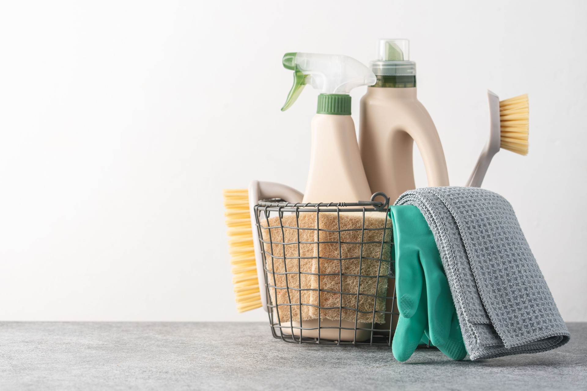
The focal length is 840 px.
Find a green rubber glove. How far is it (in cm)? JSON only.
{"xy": [422, 289], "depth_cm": 77.6}
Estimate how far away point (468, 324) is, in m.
0.74
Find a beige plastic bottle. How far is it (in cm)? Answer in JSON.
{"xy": [330, 156], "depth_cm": 86.1}
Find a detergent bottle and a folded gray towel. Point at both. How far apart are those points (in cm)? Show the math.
Detergent bottle: pixel (397, 125), depth ≈ 88.1 cm
Folded gray towel: pixel (489, 272), depth ≈ 76.2 cm
Difference in the image plane ≈ 15.8 cm
Depth difference = 88.1 - 76.2 = 11.9 cm
Distance = √(difference in the image plane² + depth difference²) = √(15.8² + 11.9²) = 19.8 cm
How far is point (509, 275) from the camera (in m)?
0.77
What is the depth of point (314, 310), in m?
0.84
